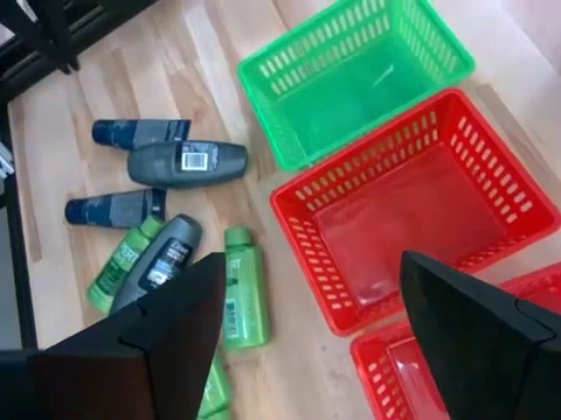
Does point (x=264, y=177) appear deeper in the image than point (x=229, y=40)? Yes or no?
no
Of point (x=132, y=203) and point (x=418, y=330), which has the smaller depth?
point (x=418, y=330)
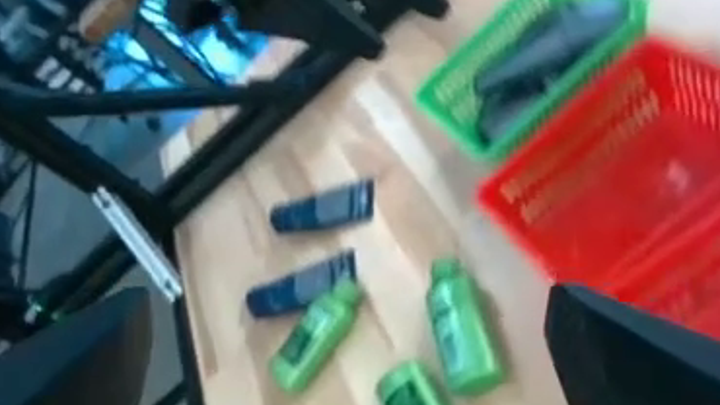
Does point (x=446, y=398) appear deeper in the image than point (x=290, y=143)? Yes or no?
no
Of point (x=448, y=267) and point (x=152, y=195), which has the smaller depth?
point (x=448, y=267)
